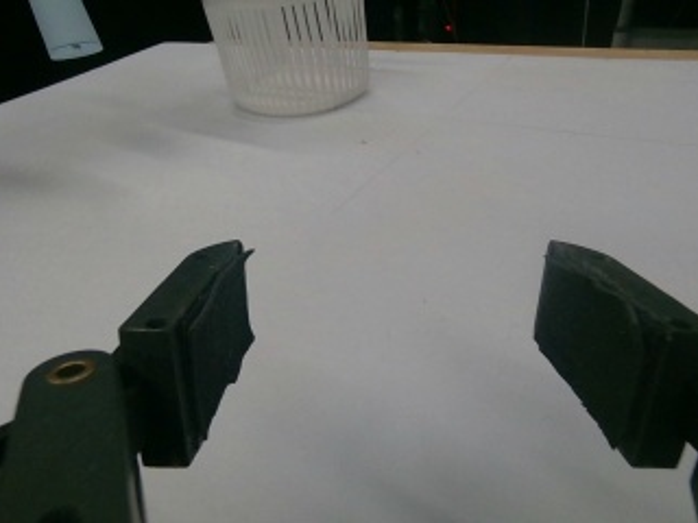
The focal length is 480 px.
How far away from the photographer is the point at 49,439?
0.180ft

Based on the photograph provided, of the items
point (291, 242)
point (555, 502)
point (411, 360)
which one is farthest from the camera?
point (291, 242)

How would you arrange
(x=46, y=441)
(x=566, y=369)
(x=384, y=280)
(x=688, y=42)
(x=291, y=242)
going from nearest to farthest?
1. (x=46, y=441)
2. (x=566, y=369)
3. (x=384, y=280)
4. (x=291, y=242)
5. (x=688, y=42)

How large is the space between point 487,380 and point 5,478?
0.459 ft

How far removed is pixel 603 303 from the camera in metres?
0.079

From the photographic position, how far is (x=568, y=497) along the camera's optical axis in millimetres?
128

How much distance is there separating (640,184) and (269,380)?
8.06 inches

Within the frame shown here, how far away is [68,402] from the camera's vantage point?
2.39 inches

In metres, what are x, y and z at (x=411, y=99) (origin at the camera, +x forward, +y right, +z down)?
(0.373, 0.049, -0.128)

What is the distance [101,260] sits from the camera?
253 mm

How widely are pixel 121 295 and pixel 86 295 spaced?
19mm

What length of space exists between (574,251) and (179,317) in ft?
0.243

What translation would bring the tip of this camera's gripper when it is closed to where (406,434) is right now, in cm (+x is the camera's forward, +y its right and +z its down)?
(3.7, 0.8, 4.8)

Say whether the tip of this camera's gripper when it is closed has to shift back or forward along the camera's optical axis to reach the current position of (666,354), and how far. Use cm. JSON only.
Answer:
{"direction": "back", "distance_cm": 4.5}

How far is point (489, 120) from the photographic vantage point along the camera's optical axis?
0.321 metres

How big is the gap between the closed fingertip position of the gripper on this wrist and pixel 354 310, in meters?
0.085

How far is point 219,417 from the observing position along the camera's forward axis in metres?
0.164

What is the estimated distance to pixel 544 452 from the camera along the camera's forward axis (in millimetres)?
139

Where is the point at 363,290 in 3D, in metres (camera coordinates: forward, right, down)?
(0.205, 0.006, 0.013)

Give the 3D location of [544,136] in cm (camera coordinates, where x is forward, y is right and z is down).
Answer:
(29.2, 12.1, -7.8)

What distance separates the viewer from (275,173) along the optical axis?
305mm

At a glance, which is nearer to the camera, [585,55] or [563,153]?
[563,153]

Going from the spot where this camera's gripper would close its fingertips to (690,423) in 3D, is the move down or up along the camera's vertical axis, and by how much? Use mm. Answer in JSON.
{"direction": "down", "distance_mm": 18}

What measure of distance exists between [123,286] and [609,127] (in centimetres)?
29.4

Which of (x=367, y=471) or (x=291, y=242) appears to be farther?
(x=291, y=242)

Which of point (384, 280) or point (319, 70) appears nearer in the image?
point (384, 280)

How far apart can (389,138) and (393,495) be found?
0.792 ft
